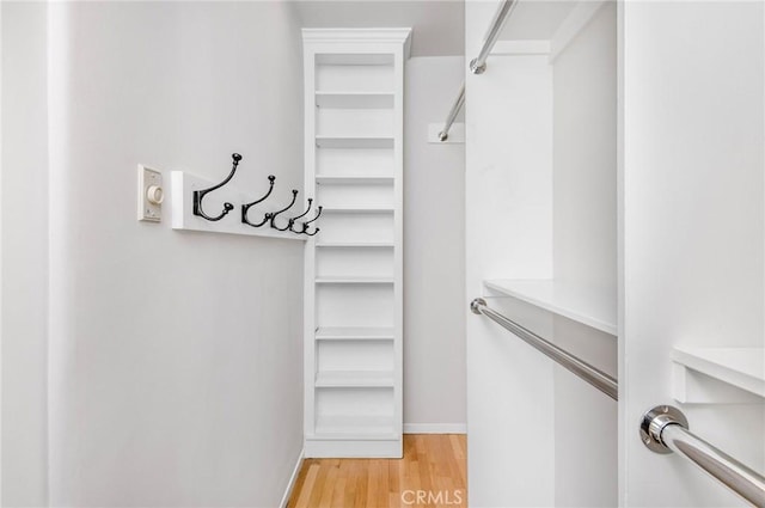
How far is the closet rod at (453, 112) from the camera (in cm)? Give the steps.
Endpoints: (465, 89), (440, 141)
Physical span ≈ 27.7 cm
Apparent span = √((465 − 440)² + (141 − 89)²) = 58 px
Focal length ≈ 410 px
Depth = focal length × physical span ÷ apparent span = 410 × 27.7 ÷ 58 = 195.8 cm
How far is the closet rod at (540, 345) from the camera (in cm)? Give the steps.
Endpoints: (472, 301), (617, 391)
Physical span ≈ 31.9 cm
Apparent span = √((617 − 472)² + (391 − 301)²) = 171 px
Depth = focal length × physical span ÷ apparent span = 410 × 31.9 ÷ 171 = 76.5 cm
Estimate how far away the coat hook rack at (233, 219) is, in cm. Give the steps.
Endpoints: (171, 225), (308, 237)
Physical span ≈ 32.2 cm
Apparent span = √((308 − 171)² + (237 − 225)²) = 138 px
Depth = focal length × physical span ÷ apparent span = 410 × 32.2 ÷ 138 = 95.7 cm
